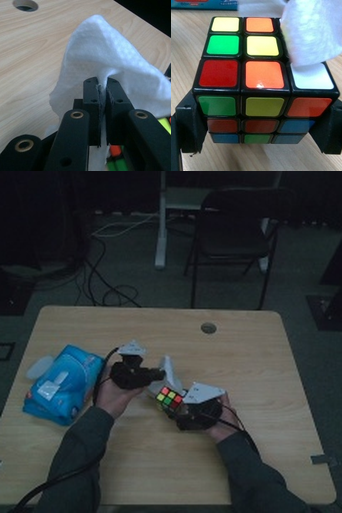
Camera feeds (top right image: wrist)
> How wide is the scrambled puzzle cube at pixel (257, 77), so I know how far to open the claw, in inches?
2.4 inches
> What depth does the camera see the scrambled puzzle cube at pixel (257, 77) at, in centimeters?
6.7 centimeters
